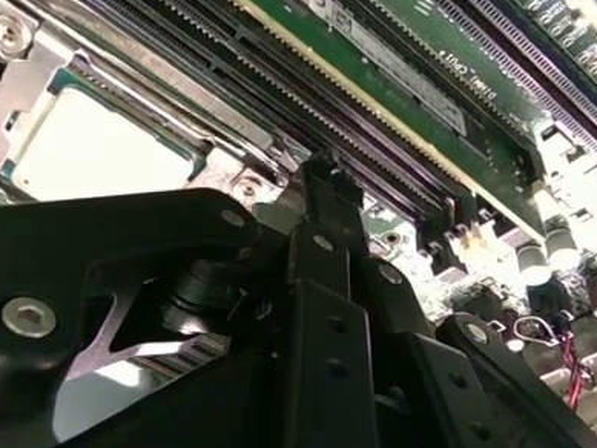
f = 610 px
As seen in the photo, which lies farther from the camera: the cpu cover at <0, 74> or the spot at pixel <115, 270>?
The cpu cover at <0, 74>.
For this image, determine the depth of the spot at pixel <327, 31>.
11.2 cm.
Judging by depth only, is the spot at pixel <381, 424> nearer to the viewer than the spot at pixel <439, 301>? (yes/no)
Yes.
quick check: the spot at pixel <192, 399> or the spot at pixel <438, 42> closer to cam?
The spot at pixel <192, 399>.
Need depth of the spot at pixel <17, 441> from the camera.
6.7 cm.
